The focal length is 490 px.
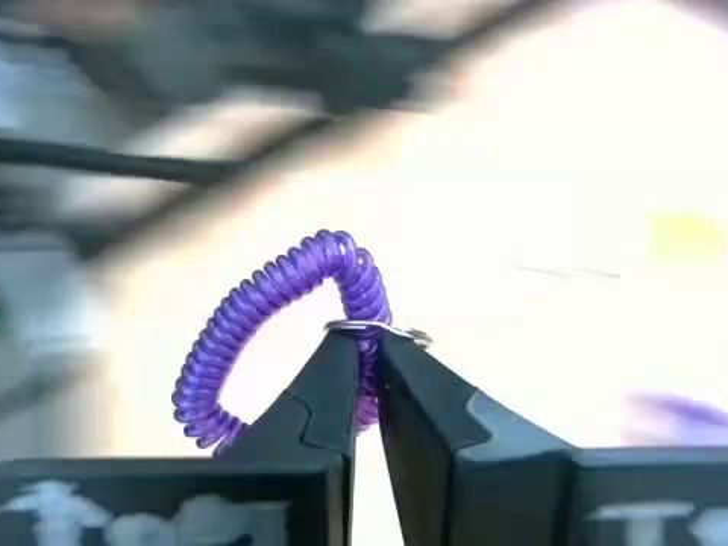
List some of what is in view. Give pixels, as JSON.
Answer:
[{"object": "purple spring keychain", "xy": [276, 328]}]

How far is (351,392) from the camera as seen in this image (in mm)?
77

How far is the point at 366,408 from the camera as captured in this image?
0.340 ft

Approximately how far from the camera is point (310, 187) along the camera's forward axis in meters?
0.563

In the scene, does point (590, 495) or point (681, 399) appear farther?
point (681, 399)

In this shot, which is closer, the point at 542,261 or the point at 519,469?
the point at 519,469

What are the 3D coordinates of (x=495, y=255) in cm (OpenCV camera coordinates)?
(11.6, -1.6, 45.1)

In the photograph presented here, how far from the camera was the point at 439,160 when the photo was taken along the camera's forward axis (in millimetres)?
539

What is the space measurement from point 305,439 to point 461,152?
50.6 cm

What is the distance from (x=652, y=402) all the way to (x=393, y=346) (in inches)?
12.23

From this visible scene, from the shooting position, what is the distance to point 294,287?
97mm

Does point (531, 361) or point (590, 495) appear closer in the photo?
point (590, 495)

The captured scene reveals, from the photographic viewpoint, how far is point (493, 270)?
0.442 meters

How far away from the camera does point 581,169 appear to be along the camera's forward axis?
1.519 feet

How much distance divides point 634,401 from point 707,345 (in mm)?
61

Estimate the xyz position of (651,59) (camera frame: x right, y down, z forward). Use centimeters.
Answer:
(28.1, -20.9, 50.0)

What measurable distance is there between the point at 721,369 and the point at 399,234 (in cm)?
27.9

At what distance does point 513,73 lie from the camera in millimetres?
562
